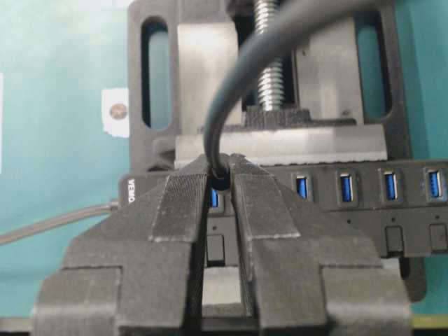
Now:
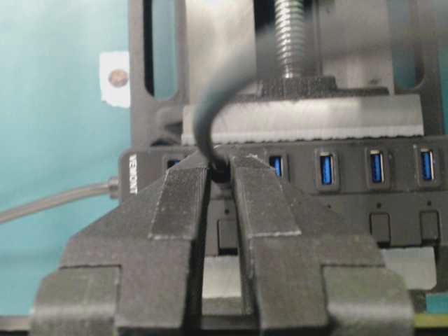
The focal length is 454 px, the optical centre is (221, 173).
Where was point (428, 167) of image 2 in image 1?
[392, 188]
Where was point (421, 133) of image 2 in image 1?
[385, 158]
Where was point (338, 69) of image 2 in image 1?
[312, 103]
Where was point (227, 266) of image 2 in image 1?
[215, 277]
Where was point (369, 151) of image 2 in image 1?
[340, 174]
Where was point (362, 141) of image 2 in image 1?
[333, 165]
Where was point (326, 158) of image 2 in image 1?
[301, 180]
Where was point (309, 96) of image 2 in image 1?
[286, 126]
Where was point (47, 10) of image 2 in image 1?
[56, 52]
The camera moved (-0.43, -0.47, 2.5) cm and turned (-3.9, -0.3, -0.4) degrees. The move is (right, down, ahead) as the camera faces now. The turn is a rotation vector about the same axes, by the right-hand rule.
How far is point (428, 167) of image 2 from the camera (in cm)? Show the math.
Match in image 1: (392, 188)
Lens distortion: small
Without the rotation = (392, 188) rotated by (3.9, 0.3, 0.4) degrees = (395, 158)
Disparity in x = 395 - 428 = -33 px
Pixels from centre = 395 - 221 = 174 px
Depth = (focal length * move right - pixels from centre * move ahead) / disparity = (454 * (-0.43) - 174 * 2.5) / (-33) = (-195.22 - 435) / (-33) = -630.22 / (-33) = 19.1 cm
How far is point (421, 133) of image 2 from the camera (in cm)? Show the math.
Match in image 1: (385, 158)
Lens distortion: small
Without the rotation = (385, 158) rotated by (3.9, 0.3, 0.4) degrees = (389, 128)
Disparity in x = 389 - 421 = -32 px
Pixels from centre = 389 - 221 = 168 px
Depth = (focal length * move right - pixels from centre * move ahead) / disparity = (454 * (-0.43) - 168 * 2.5) / (-32) = (-195.22 - 420) / (-32) = -615.22 / (-32) = 19.2 cm
